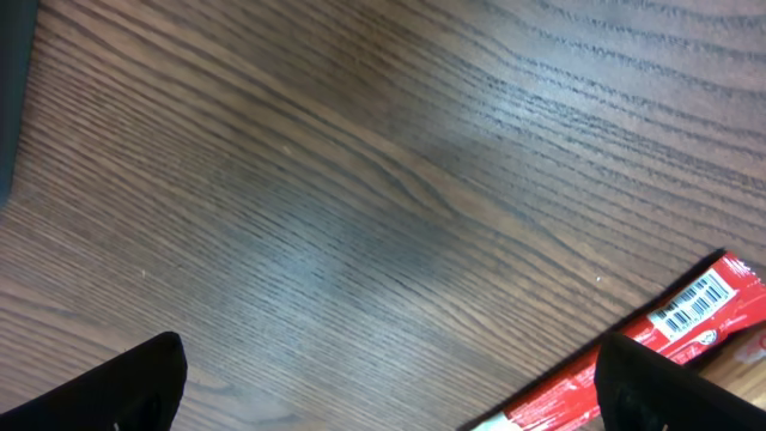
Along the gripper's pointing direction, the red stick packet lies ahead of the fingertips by 0.06 metres.
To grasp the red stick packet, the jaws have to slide right.
